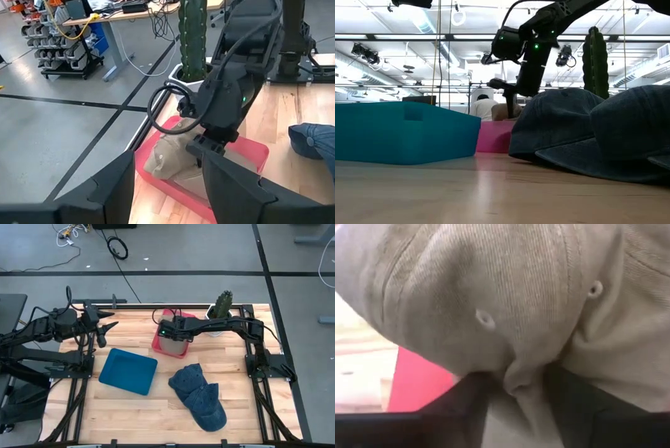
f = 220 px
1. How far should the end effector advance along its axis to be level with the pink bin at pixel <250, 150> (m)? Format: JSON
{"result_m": 0.338}
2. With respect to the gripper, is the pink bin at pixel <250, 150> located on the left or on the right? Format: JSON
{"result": "right"}
